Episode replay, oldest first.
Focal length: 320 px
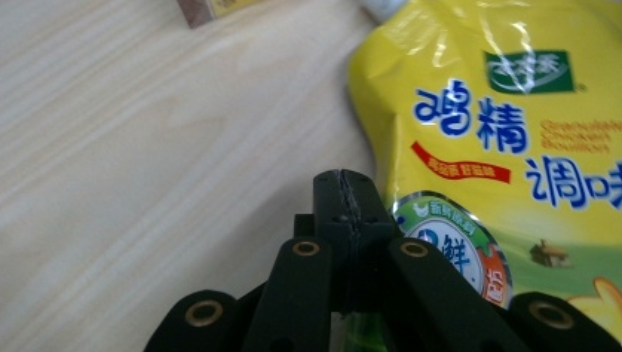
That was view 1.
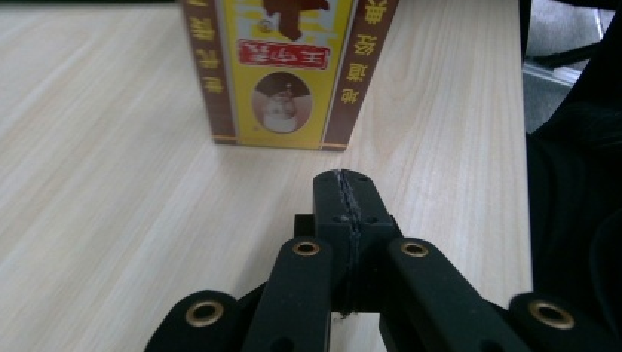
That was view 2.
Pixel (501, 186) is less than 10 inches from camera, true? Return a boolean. true
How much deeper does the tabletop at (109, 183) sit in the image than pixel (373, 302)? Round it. 2 inches
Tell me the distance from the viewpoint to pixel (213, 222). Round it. 5 inches
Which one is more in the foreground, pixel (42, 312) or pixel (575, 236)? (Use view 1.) pixel (575, 236)
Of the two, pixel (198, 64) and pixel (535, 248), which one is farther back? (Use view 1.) pixel (198, 64)
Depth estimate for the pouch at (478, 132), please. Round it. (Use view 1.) 5 inches
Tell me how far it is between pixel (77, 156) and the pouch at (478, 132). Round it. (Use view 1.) 6 inches
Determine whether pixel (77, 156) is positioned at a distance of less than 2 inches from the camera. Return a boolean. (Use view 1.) false
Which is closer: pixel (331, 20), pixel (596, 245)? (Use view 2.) pixel (331, 20)
